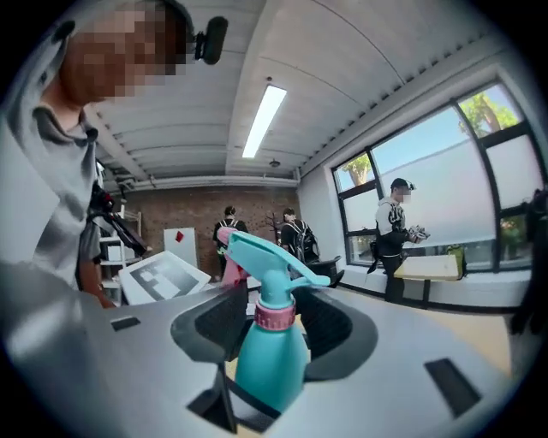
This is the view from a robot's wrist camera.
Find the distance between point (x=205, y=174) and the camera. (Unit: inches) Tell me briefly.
The distance from the camera to point (x=205, y=174) is 107.5 in.
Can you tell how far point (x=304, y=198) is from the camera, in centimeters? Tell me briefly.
From the viewpoint of this photo, point (x=304, y=198) is 329.7 cm away.
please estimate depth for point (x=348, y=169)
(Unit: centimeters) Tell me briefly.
In camera coordinates, point (x=348, y=169) has a depth of 235.3 cm.
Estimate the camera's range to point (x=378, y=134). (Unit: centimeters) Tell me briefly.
Along the camera's viewing axis, point (x=378, y=134) is 148.0 cm out.
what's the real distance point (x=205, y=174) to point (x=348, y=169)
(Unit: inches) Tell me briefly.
Point (x=205, y=174) and point (x=348, y=169) are 124.8 in apart.
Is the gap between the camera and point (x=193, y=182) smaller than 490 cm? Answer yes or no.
Yes.
